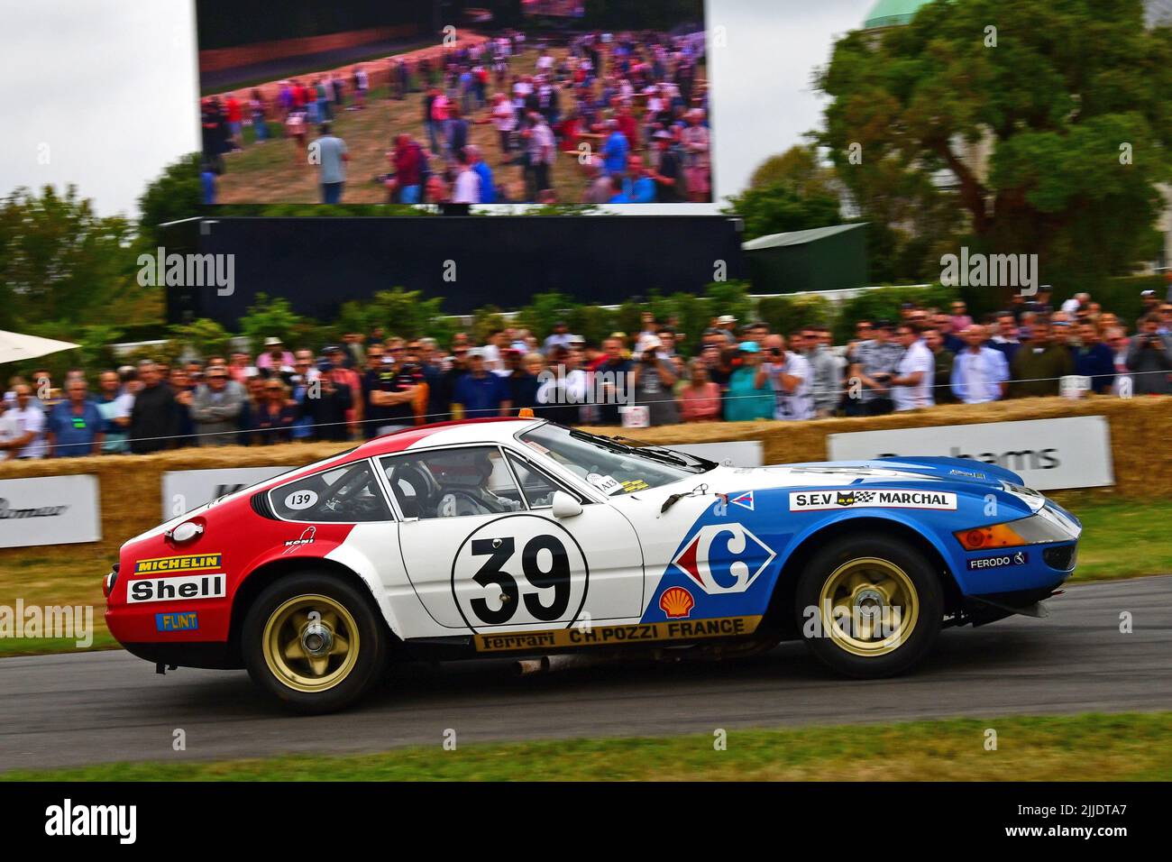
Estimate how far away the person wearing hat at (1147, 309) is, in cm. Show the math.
Opposite edges: (1145, 289), (1142, 324)
Actual size ≈ 31.8 cm
Apparent size = sqrt((1145 - 1142)^2 + (324 - 289)^2) = 35 px
Focal length ≈ 1300 px
Depth = focal length * actual size / apparent size = 1300 * 31.8 / 35 = 1181.1 cm
